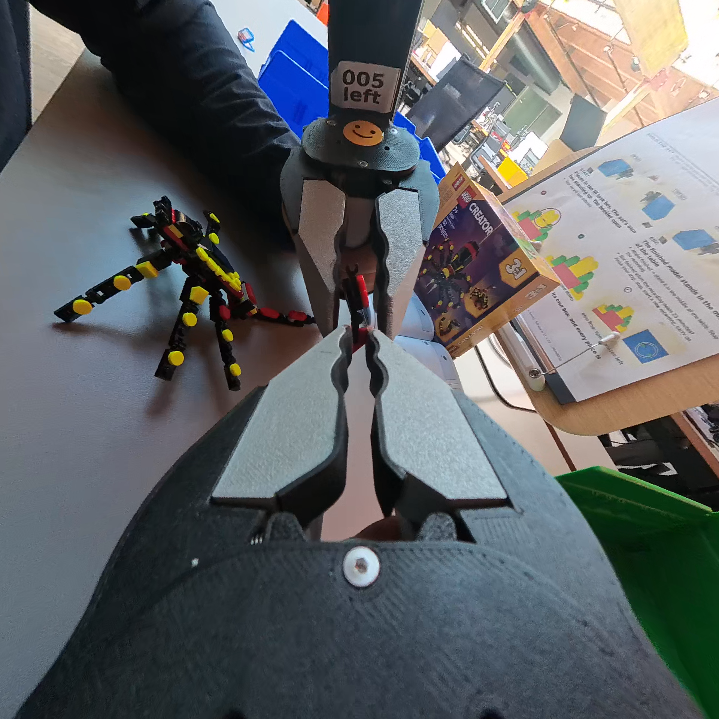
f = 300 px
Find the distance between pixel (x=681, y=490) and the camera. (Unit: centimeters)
132.4 centimeters
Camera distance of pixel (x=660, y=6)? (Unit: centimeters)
394.1 centimeters
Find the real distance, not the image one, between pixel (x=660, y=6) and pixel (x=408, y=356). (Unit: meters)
7.156 meters
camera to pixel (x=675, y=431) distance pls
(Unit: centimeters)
126.6 centimeters
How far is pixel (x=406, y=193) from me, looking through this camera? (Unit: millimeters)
180 millimeters
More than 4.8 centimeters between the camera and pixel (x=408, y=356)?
Yes
